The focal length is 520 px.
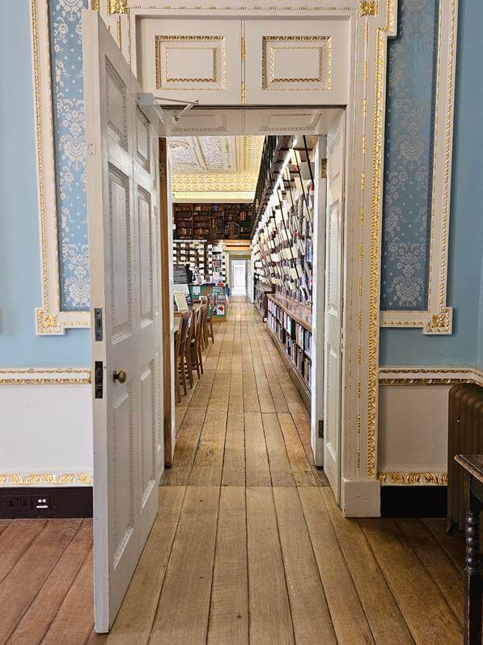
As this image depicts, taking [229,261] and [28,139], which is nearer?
[28,139]

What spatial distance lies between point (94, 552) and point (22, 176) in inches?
84.5

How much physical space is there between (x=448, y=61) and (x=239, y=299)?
86.9 feet

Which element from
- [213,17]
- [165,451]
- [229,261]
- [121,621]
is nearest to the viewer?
[121,621]

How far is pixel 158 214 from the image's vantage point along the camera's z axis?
3186 mm

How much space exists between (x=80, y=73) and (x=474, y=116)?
2.27 meters

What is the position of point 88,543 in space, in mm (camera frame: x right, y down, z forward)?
(-842, 1218, 2862)

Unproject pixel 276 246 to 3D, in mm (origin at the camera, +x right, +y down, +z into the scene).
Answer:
(705, -1530, 10413)

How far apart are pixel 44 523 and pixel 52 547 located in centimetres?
33

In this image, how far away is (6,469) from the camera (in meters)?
3.17

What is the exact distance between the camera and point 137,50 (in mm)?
2907

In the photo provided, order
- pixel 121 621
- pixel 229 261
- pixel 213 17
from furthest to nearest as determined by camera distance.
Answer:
pixel 229 261 → pixel 213 17 → pixel 121 621

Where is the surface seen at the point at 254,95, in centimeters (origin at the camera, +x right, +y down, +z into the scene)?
(7, -129, 295)

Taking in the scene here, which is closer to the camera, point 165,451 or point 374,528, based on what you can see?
point 374,528

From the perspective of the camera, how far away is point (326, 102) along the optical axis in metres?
2.96

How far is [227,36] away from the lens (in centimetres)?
291

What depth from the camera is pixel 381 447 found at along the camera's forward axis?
3.15 meters

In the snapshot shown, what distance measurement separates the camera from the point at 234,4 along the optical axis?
286cm

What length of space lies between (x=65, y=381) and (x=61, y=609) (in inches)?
50.3

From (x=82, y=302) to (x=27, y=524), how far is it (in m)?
1.36

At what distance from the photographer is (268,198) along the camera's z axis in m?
10.5

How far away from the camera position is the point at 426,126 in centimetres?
297
